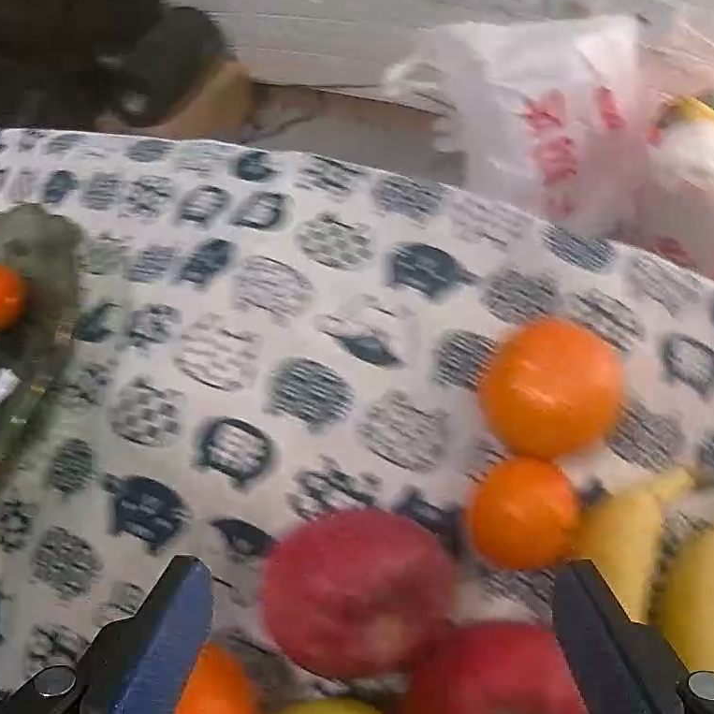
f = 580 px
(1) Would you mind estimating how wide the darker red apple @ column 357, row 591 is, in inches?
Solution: 2.8
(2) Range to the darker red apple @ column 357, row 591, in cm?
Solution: 19.1
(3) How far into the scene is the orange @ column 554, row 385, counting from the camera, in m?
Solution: 0.233
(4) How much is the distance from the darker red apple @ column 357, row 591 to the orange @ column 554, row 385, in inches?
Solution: 4.6
